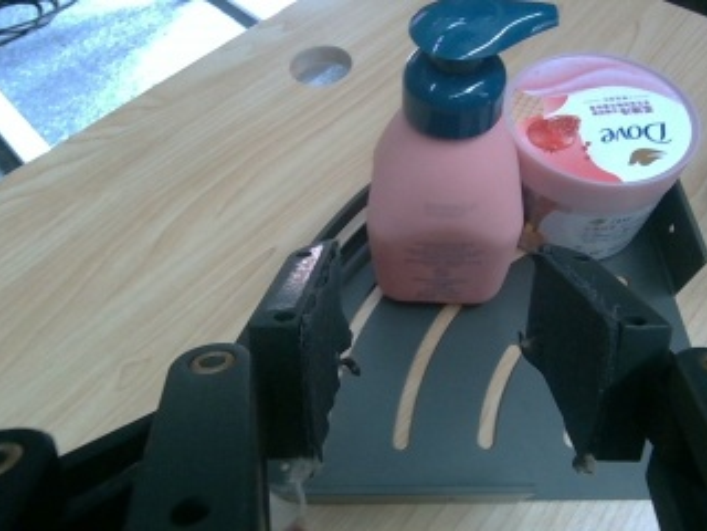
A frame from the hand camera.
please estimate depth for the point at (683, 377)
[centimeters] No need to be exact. About 6 cm.
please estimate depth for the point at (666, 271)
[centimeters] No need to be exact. About 26 cm.
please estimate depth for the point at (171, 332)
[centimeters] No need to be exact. About 27 cm.
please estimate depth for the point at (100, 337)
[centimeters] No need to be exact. About 28 cm.
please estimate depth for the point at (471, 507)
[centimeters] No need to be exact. About 21 cm.
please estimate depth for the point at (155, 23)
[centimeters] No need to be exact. About 153 cm.
